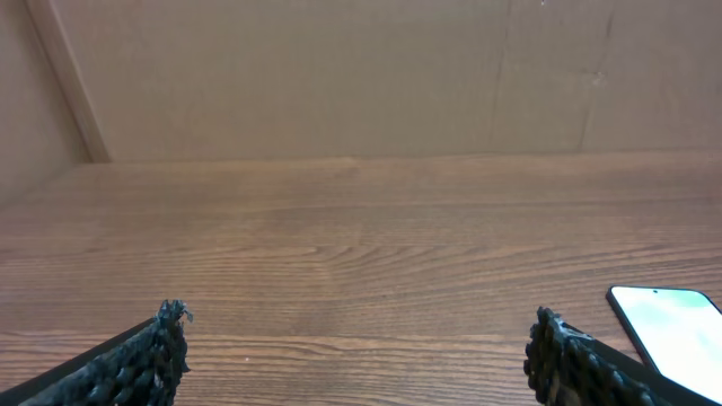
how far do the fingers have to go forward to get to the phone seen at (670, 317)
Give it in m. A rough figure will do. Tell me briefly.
Approx. 0.15 metres.
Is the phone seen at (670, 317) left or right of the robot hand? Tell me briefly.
Easy: right.
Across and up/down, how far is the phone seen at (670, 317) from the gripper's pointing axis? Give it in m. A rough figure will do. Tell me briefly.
Move the gripper 0.25 metres right and 0.14 metres down.
